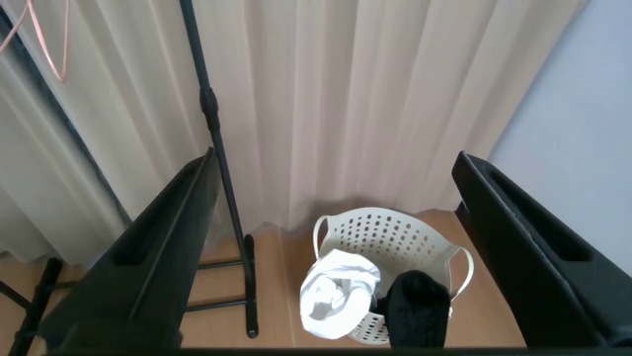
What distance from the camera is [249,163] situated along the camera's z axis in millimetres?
1149

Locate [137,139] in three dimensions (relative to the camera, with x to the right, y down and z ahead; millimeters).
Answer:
(-539, -120, 966)

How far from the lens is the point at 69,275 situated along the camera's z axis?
1.239m

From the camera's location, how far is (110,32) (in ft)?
2.239

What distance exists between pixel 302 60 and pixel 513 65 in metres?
0.652

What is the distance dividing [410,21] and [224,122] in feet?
1.892

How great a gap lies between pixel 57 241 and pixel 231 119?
80.5 centimetres

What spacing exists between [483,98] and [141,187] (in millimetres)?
1176

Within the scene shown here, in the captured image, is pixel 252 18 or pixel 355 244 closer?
pixel 252 18

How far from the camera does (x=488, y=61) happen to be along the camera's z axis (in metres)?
0.954

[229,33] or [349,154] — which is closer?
[229,33]

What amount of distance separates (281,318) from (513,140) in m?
1.047

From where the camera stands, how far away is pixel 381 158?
3.942 feet

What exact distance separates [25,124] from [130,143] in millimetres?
258

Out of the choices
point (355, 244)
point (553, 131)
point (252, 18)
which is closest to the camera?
point (252, 18)

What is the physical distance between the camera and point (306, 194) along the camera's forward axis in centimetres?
127.9

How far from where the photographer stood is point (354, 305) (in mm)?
851

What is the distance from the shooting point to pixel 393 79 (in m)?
0.938

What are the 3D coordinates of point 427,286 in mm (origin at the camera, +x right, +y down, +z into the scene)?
(305, 294, 888)

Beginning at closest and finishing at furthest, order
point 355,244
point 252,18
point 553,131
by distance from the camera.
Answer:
1. point 252,18
2. point 553,131
3. point 355,244

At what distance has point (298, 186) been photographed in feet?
3.960

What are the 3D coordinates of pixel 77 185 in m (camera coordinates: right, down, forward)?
(-0.727, 0.017, 0.969)

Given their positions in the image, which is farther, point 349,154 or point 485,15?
point 349,154
